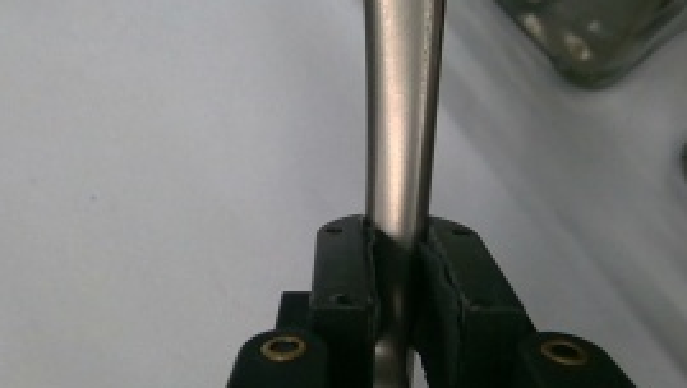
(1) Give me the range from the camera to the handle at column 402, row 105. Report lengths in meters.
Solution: I'd say 0.081 meters.
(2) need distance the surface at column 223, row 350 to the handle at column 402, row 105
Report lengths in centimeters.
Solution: Somewhere around 9.9 centimeters.
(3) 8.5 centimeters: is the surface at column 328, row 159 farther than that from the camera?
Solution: Yes.
